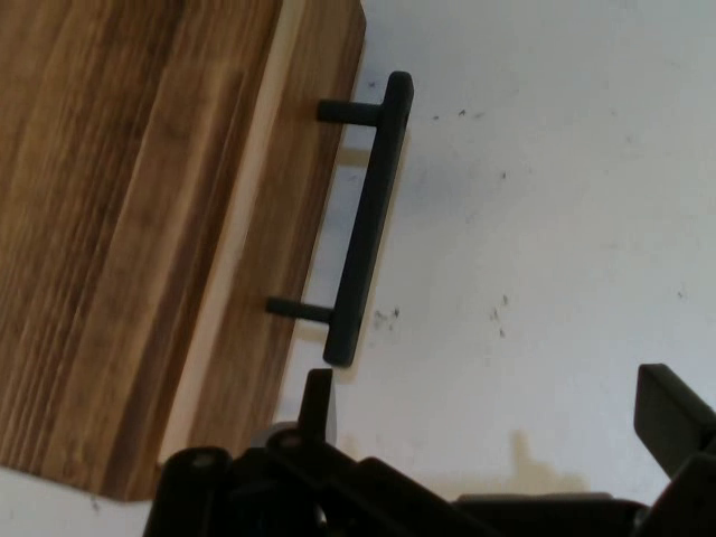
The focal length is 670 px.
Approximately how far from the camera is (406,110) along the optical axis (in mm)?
413

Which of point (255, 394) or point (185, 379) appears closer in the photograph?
point (185, 379)

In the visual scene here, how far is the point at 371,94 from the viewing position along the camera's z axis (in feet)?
1.631

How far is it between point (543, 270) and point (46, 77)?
0.319 metres

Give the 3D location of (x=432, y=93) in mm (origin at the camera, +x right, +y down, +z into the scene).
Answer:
(53, -125, 485)

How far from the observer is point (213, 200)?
0.350 meters

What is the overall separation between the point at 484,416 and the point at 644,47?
26.6 centimetres

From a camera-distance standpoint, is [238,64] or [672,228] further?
[672,228]

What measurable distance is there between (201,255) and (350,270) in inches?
3.35

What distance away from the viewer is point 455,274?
0.444m

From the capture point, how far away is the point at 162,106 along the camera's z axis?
366 mm

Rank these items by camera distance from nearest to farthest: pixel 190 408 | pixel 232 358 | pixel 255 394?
pixel 190 408
pixel 232 358
pixel 255 394

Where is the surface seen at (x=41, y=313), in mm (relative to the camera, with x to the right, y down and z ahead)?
(-162, 24, 349)

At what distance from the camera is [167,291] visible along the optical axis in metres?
0.338

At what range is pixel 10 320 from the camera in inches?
13.91

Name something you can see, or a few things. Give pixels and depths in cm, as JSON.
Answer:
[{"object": "handle", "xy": [368, 218], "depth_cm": 39.3}]

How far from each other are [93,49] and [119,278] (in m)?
0.141

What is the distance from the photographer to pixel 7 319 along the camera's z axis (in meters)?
0.354
